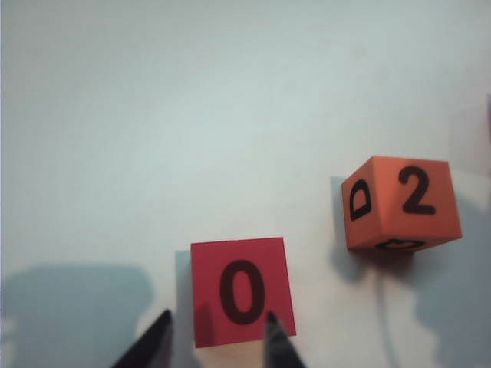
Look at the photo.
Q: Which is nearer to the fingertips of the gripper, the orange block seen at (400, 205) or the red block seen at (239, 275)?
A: red block
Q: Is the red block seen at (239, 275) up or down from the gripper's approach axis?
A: down
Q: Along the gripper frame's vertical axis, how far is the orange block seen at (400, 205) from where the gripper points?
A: down: 0.033 m
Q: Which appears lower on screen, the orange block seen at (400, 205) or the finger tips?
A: the finger tips
